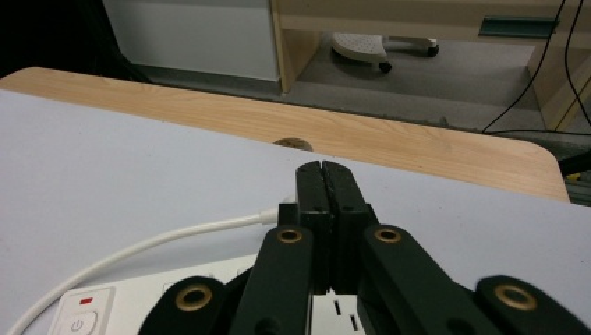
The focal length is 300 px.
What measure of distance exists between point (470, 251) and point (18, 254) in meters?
0.33

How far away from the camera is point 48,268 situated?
22.1cm

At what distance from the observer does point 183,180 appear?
0.28 m

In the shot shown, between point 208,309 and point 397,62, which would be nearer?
point 208,309

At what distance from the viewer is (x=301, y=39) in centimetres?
160.0

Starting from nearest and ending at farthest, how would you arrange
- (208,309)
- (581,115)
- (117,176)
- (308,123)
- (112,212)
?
(208,309) → (112,212) → (117,176) → (308,123) → (581,115)

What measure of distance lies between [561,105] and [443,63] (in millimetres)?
640

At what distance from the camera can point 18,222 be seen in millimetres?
255

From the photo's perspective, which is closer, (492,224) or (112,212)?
(492,224)

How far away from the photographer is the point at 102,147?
32.0cm

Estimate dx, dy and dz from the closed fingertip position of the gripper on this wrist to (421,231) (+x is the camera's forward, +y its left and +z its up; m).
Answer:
(0.106, -0.083, -0.040)

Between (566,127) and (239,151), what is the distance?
147.3 centimetres

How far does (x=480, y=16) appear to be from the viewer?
106.4cm

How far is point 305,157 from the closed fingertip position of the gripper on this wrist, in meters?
0.17

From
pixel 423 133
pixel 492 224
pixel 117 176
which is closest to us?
pixel 492 224

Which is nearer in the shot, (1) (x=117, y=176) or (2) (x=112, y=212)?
(2) (x=112, y=212)

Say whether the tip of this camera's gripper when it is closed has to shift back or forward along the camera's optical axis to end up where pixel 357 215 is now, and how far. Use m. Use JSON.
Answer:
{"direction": "back", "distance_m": 0.036}

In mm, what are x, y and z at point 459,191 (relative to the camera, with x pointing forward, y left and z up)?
(241, -131, -20)

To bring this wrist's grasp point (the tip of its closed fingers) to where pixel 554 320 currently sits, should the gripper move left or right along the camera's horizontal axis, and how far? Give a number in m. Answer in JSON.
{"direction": "right", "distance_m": 0.034}

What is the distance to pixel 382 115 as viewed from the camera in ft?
4.53

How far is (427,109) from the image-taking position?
138.6cm

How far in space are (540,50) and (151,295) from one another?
200.0 cm

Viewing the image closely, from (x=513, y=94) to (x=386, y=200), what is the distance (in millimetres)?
1575

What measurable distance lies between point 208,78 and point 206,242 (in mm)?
1525

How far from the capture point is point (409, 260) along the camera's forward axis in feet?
0.20

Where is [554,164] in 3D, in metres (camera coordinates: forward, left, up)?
(0.284, -0.245, 0.003)

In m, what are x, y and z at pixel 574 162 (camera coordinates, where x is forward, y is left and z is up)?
(0.929, -0.864, 0.014)
